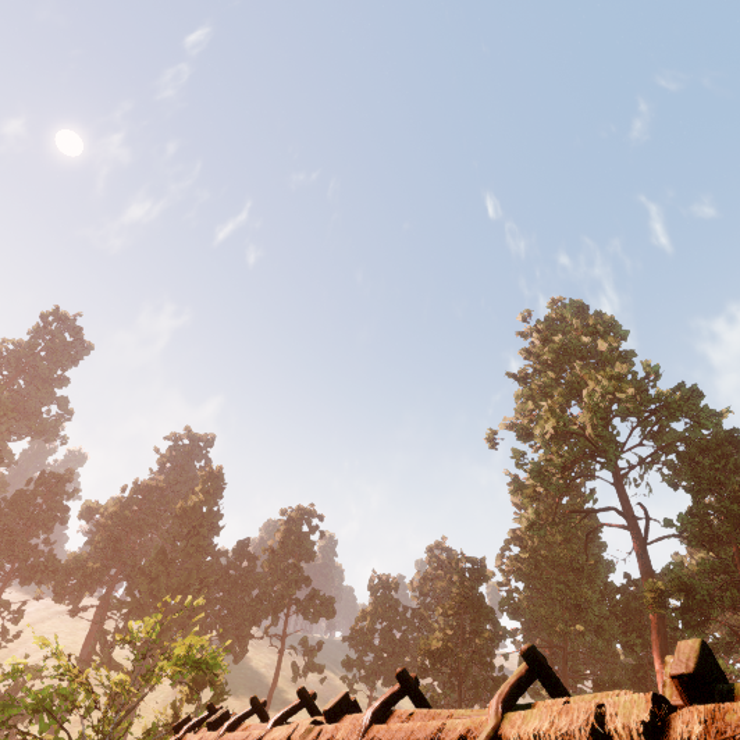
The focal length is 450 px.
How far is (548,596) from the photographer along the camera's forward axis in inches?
1632

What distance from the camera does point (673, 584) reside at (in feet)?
87.2

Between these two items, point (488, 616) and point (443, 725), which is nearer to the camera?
point (443, 725)

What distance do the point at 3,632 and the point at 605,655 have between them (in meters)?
58.1

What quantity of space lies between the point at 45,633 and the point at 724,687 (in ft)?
344

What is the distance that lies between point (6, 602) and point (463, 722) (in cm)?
5852

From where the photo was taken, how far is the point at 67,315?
77.3 meters

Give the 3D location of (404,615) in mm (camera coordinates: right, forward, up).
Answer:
(4027, 50002, -28879)

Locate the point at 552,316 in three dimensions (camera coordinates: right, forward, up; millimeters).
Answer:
(21632, 53012, 5963)

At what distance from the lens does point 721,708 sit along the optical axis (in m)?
2.16

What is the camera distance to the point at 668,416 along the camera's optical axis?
33.9m

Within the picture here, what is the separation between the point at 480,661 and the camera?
3785 cm

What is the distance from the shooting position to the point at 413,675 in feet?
15.4

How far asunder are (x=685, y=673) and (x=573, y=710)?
0.71 meters

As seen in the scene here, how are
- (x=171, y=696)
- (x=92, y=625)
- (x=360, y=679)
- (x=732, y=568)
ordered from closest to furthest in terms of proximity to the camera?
(x=732, y=568) < (x=360, y=679) < (x=92, y=625) < (x=171, y=696)

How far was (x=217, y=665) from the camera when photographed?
64.1 ft

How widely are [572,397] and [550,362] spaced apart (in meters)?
7.73

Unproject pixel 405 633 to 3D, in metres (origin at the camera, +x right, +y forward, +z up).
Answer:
(4.10, 48.84, -30.35)

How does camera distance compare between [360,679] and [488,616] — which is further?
[360,679]

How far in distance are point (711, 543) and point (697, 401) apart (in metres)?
10.6

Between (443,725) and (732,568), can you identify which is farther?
(732,568)

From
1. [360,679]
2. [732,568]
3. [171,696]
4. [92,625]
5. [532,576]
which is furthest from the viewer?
[171,696]

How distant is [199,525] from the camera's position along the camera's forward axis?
2039 inches
